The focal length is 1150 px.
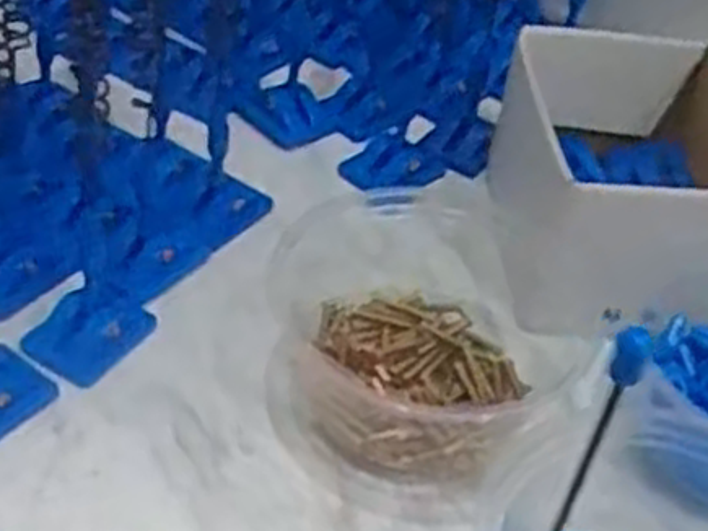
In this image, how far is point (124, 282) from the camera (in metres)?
0.465

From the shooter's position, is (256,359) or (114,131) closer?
(256,359)

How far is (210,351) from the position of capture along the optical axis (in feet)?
1.485

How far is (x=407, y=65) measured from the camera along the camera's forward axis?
23.86 inches

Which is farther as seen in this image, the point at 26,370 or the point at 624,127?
the point at 624,127

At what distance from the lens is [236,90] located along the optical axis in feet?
1.909

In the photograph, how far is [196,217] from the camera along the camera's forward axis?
500 mm

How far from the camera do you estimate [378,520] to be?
1.330 ft

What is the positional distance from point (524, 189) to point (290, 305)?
4.23 inches

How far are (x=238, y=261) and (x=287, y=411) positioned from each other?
0.285 feet

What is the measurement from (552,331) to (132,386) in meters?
0.171

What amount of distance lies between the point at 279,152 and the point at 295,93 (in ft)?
0.136

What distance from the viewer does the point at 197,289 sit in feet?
1.568

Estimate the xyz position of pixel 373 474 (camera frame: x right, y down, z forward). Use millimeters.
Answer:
(7, 75, 415)

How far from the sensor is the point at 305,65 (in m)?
0.588

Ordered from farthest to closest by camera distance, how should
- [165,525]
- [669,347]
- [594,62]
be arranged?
[594,62] → [669,347] → [165,525]

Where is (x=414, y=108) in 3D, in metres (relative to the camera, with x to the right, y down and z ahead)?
(0.031, -0.080, 0.583)

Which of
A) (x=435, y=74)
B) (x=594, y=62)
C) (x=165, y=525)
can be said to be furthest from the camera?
(x=435, y=74)

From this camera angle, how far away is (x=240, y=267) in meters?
0.493

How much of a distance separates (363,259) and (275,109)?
0.110 m

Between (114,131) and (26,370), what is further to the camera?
(114,131)

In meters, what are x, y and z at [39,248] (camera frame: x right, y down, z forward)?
(-0.130, -0.007, 0.476)

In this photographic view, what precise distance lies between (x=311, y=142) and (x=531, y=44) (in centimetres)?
11.8
